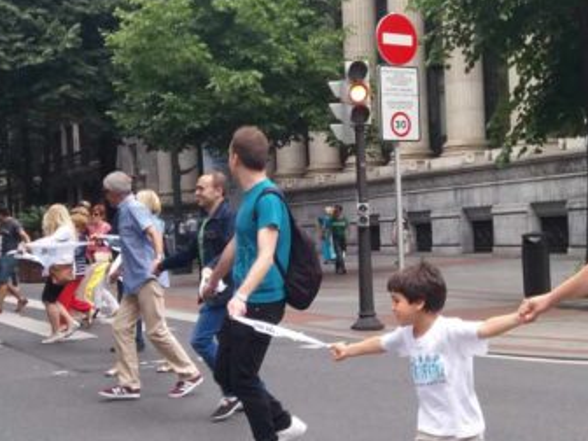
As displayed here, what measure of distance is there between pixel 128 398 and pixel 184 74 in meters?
16.0

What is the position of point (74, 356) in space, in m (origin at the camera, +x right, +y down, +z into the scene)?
(-2.42, 1.49, 11.97)

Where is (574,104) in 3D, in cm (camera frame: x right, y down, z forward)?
(426, -177, 1599)

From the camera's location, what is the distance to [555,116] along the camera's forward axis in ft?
53.2

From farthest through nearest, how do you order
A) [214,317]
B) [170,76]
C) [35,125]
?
[35,125] > [170,76] > [214,317]

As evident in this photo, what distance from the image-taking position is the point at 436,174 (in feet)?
100

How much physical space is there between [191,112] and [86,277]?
10.7 m

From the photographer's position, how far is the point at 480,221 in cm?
2953

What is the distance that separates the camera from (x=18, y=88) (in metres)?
33.0

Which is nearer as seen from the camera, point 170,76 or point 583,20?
point 583,20

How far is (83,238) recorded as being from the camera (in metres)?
14.9

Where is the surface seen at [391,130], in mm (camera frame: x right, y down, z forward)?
(1204, -1117, 13178)

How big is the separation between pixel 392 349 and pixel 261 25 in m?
19.4

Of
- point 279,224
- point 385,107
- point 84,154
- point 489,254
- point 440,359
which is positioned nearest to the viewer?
point 440,359

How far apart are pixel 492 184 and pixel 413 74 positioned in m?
15.6

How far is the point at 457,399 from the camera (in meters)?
4.24

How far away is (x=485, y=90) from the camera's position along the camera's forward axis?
3025cm

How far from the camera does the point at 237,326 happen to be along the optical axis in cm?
601

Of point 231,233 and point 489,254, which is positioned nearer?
point 231,233

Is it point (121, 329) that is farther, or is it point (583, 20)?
point (583, 20)

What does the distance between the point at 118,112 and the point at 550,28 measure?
16727 mm

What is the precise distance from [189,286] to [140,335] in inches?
469

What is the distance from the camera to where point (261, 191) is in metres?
5.93
